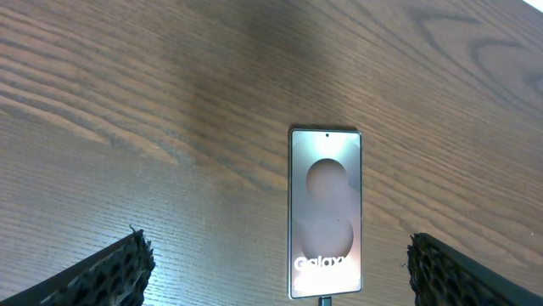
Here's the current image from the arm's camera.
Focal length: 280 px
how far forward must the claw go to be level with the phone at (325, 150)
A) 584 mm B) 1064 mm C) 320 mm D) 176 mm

D)

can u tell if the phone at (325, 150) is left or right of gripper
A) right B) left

A)

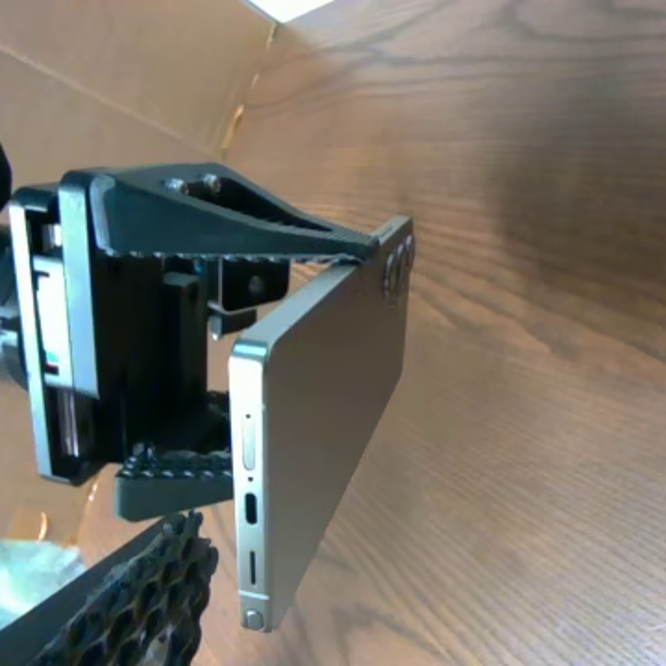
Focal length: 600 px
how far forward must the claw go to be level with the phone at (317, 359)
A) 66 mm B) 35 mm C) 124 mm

A)

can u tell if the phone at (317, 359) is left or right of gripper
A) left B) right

A)

